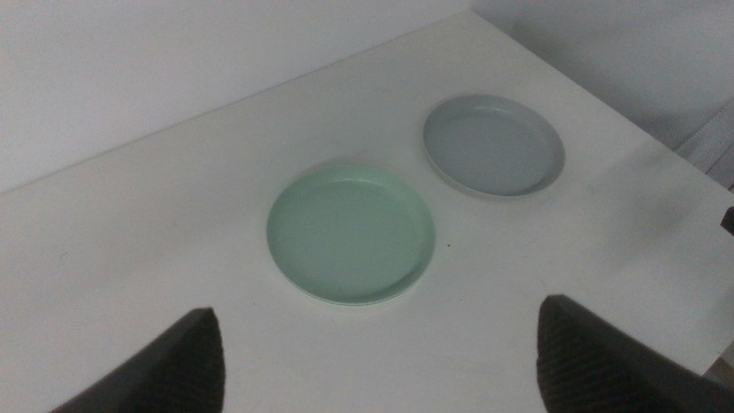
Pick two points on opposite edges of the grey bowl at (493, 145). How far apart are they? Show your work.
Real size ≈ 19.0 cm
Opposite edges: (423, 131), (564, 159)
Size in the image = √((564 − 423)² + (159 − 131)²) = 144 px
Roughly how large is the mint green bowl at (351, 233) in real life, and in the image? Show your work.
Real size ≈ 19.1 cm
Opposite edges: (266, 234), (434, 234)
Size in the image = 434 − 266 = 168 px
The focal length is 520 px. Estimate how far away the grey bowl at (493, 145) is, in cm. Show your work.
Depth = focal length × real size / size in the image = 520 × 19.0 / 144 = 68.6 cm
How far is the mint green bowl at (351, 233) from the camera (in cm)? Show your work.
Depth = focal length × real size / size in the image = 520 × 19.1 / 168 = 59.1 cm
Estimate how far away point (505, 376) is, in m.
0.503
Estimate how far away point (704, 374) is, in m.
0.519
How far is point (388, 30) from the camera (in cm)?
80.3
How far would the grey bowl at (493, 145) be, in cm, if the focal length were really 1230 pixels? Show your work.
Depth = focal length × real size / size in the image = 1230 × 19.0 / 144 = 162.3 cm
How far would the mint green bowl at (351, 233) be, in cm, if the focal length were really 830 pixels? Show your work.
Depth = focal length × real size / size in the image = 830 × 19.1 / 168 = 94.4 cm
